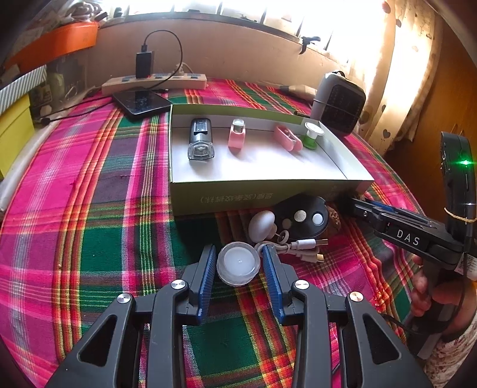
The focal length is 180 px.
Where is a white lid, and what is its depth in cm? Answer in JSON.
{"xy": [237, 260], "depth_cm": 11.3}
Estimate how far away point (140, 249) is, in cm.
11.6
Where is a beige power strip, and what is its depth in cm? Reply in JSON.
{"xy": [187, 81], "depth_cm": 33.3}
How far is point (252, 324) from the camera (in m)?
0.101
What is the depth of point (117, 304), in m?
0.057
